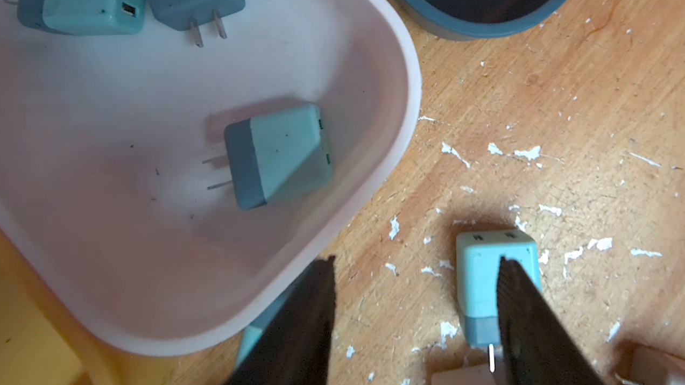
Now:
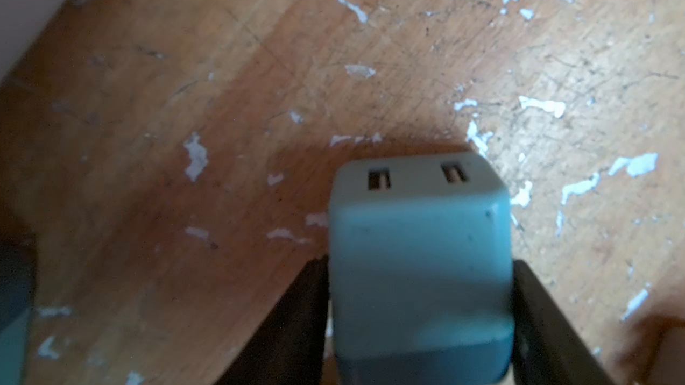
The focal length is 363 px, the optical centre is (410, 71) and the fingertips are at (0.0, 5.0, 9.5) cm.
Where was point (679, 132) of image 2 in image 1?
[621, 226]
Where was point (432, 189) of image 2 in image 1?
[501, 240]
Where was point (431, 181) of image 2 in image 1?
[500, 237]
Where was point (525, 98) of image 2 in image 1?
[541, 205]
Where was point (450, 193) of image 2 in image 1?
[509, 242]
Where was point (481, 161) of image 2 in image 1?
[523, 233]
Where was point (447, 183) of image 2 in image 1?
[507, 238]
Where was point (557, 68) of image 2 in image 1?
[555, 191]
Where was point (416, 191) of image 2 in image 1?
[494, 241]
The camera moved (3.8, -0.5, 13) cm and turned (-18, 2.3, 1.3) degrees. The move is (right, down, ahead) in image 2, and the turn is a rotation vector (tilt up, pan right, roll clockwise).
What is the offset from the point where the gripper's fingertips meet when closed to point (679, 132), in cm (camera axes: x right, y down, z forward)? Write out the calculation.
In image 1: (621, 226)
Lens distortion: small
With the camera's turn undone = (621, 226) rotated by (18, -2.3, -1.3) degrees = (589, 98)
Disparity in x = 589 − 679 = -90 px
Pixels from centre = 589 − 410 = 179 px
Depth = (focal length × move right − pixels from centre × move ahead) / disparity = (363 × 3.8 − 179 × 13) / (-90) = (1379.4 − 2327) / (-90) = -947.6 / (-90) = 10.5 cm
Right of the camera = (x − centre x) × depth / focal length = (679 − 410) × 10.5 / 363 = 7.8 cm
Down from the camera = (y − centre y) × depth / focal length = (132 − 71) × 10.5 / 363 = 1.8 cm
From the fingertips = (right, down, depth) − fingertips = (7.8, 1.8, 10.5) − (0.0, 5.0, 9.5) = (7.8, -3.2, 1.0) cm
Between the fingers? no
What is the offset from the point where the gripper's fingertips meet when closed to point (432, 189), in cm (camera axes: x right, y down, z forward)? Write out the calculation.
In image 1: (501, 240)
Lens distortion: small, but non-square pixels can throw off triangulation
Depth ≈ 7.8 cm
Right of the camera = (x − centre x) × depth / focal length = (432 − 410) × 7.8 / 363 = 0.5 cm
Down from the camera = (y − centre y) × depth / focal length = (189 − 71) × 7.8 / 363 = 2.5 cm
From the fingertips = (right, down, depth) − fingertips = (0.5, 2.5, 7.8) − (0.0, 5.0, 9.5) = (0.5, -2.5, -1.7) cm
Between the fingers? no
